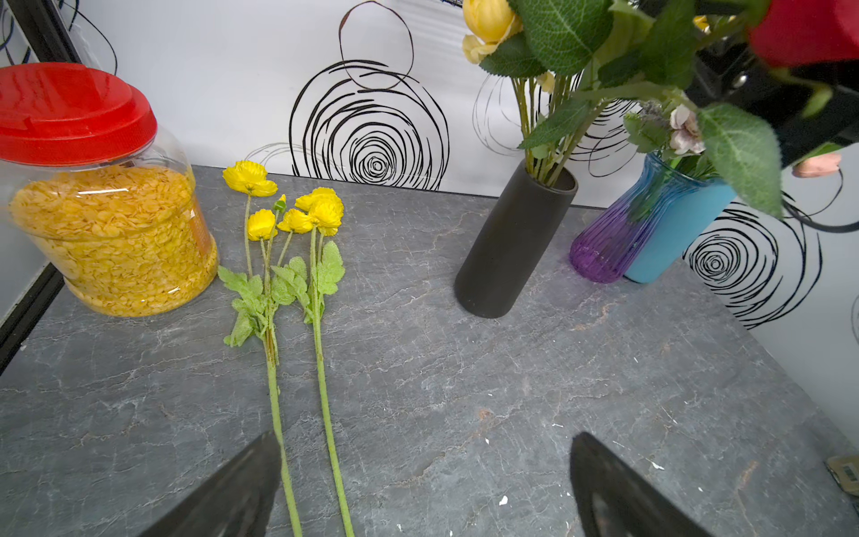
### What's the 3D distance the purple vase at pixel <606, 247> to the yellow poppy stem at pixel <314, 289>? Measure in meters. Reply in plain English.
In the real scene, the purple vase at pixel <606, 247> and the yellow poppy stem at pixel <314, 289> are separated by 0.503 m, point to point.

